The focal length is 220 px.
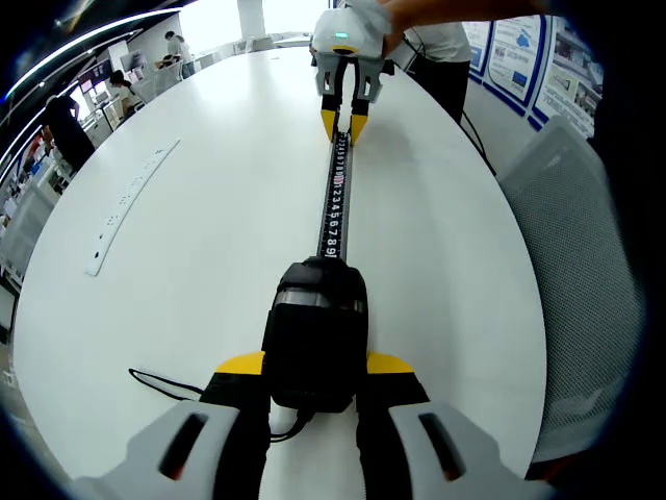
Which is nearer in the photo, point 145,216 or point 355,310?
point 355,310

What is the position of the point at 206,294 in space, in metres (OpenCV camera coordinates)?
(-0.102, 0.036, 0.171)

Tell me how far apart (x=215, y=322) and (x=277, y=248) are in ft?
0.279

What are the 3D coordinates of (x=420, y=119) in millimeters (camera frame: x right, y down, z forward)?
(199, -272, 355)

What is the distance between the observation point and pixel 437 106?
41.5 cm

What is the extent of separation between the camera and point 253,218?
21.3cm

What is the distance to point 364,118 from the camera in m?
0.243

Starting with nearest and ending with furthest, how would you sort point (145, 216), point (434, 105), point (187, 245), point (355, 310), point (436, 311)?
point (355, 310) < point (436, 311) < point (187, 245) < point (145, 216) < point (434, 105)

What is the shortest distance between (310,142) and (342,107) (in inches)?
6.12

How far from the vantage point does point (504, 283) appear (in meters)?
0.175

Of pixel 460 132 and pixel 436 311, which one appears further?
pixel 460 132

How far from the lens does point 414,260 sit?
0.190m

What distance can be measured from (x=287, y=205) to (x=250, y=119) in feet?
0.829

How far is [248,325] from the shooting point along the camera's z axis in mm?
160

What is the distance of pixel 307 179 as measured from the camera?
24.3 centimetres

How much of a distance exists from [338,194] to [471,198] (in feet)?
0.598

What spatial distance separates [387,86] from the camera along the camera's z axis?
1.538 ft

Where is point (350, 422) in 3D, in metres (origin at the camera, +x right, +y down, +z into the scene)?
(0.019, 0.121, 0.123)

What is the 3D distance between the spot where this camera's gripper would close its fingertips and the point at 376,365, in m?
0.034

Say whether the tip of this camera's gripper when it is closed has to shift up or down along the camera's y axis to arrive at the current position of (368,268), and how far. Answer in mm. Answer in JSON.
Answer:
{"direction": "up", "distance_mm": 46}

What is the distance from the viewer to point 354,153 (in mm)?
272

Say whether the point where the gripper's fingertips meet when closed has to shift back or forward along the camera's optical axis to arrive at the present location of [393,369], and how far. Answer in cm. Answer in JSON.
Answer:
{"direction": "back", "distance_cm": 3.0}

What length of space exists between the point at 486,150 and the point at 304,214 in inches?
86.72

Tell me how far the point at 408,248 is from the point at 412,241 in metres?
0.010

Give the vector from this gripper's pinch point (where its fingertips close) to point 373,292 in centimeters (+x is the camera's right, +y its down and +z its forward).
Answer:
(3.7, -2.7, 6.0)

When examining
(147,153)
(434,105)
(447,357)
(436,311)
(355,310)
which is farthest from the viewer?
(434,105)

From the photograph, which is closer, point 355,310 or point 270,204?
point 355,310
